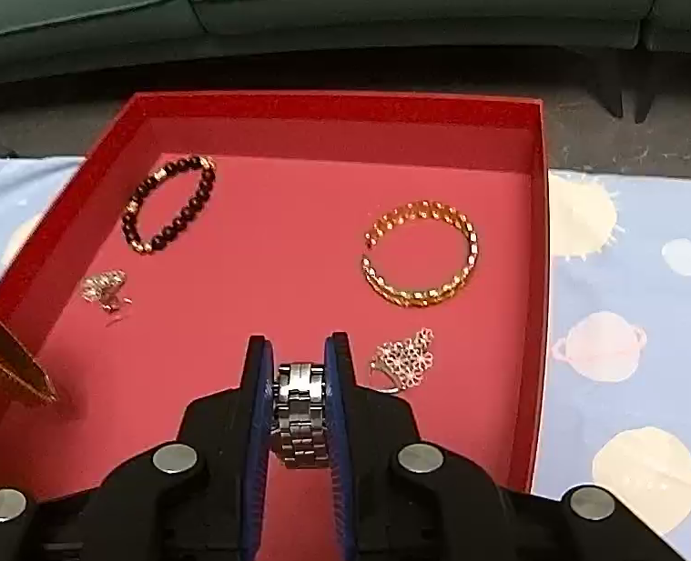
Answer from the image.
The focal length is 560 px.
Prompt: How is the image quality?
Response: The scene is lit well enough to see the objects, but the image is a little soft and grainy.

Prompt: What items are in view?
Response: Red box, bracelets, earrings, silver watch, gripper

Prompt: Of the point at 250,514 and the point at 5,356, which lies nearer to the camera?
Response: The point at 250,514

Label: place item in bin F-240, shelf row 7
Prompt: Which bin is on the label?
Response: The label says bin F-240.

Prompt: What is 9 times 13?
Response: 117

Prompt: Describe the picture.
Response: A black gripper holds a silver metal-link band over a red box containing a beaded bracelet, a gold-coloured bangle and some earrings.

